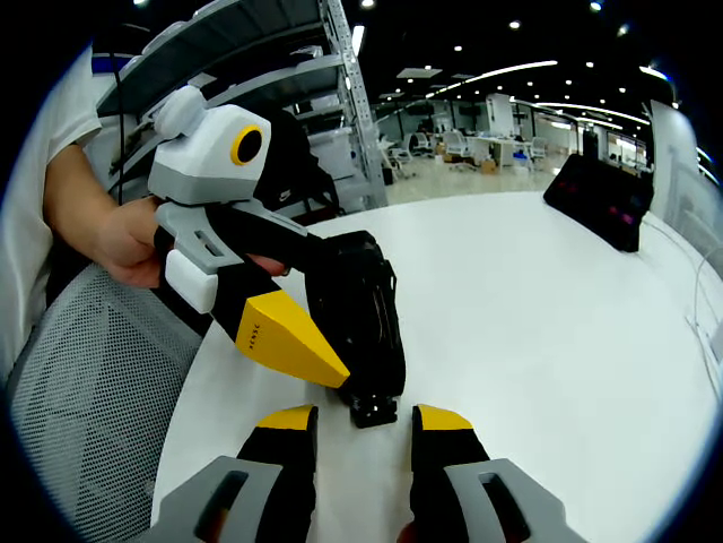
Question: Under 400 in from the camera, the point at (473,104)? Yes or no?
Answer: Yes.

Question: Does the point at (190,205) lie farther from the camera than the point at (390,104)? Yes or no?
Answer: No.

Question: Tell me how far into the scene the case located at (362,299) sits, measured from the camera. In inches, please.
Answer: About 5.1 in.

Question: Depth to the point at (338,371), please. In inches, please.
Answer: About 3.6 in.

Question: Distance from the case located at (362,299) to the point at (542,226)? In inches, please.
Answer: About 12.7 in.

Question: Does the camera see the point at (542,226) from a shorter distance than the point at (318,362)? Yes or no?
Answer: No.

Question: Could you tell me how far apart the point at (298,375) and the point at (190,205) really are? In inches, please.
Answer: About 4.3 in.

